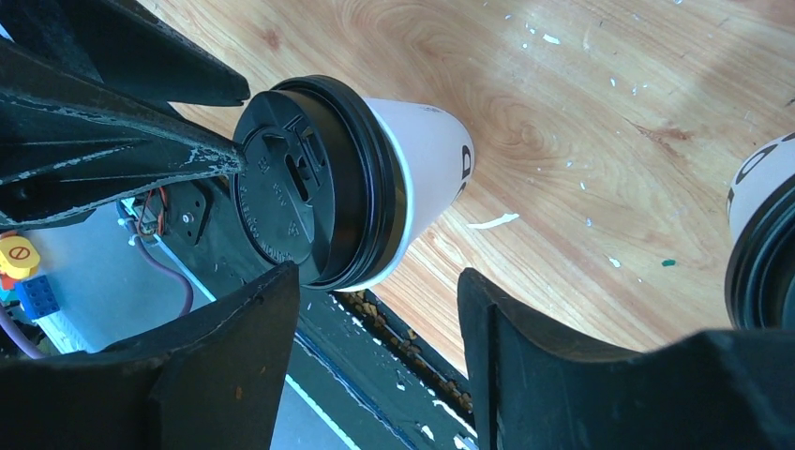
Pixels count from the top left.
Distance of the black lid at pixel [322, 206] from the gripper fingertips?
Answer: 1.2 in
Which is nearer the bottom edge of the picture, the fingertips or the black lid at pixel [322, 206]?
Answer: the fingertips
